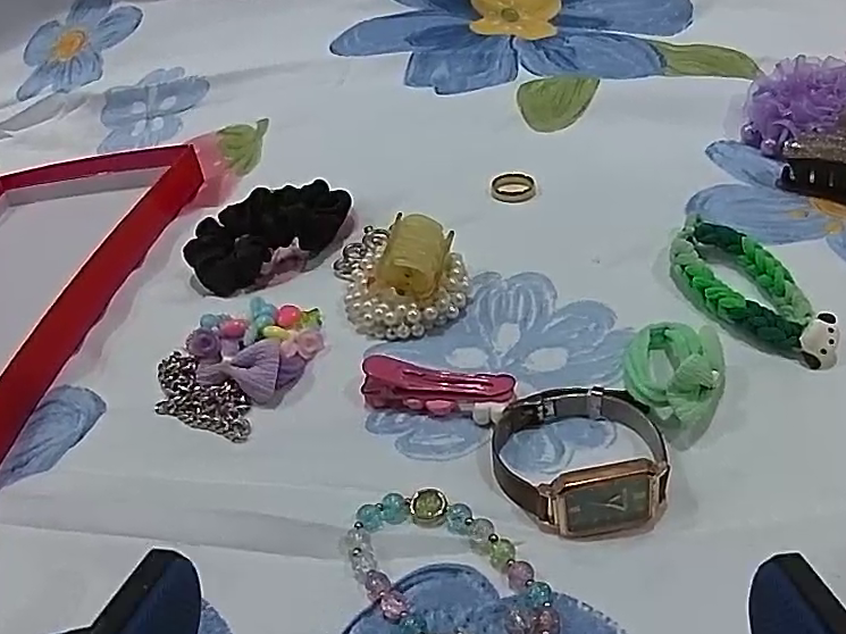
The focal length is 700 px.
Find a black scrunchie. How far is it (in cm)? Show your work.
Location: (260, 233)
Edges: (195, 278), (344, 190)
Size in pixels = √((344 − 195)² + (278 − 190)²) = 173 px
Actual size ≈ 8.9 cm
Distance from the camera = focal length × actual size ÷ size in pixels = 700 × 8.9 ÷ 173 = 36.0 cm
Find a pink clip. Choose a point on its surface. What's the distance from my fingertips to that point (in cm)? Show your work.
Where the fingertips would meet: pixel (475, 550), depth ≈ 12.9 cm
Pink clip: pixel (433, 384), depth ≈ 26.4 cm
Ahead = object depth − fingertip depth = 26.4 − 12.9 = 13.5 cm
Right of the fingertips ≈ -1.5 cm
Down from the fingertips ≈ -2.7 cm
Distance = √(ahead² + right² + down²) = √(13.5² + (-1.5)² + (-2.7)²) = 13.8 cm
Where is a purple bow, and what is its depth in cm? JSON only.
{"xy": [260, 369], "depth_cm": 27.5}
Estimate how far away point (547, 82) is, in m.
0.425
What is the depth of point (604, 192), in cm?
35.0
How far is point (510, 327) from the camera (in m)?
0.290
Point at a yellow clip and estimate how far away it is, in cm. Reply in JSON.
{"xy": [408, 285], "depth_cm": 29.1}
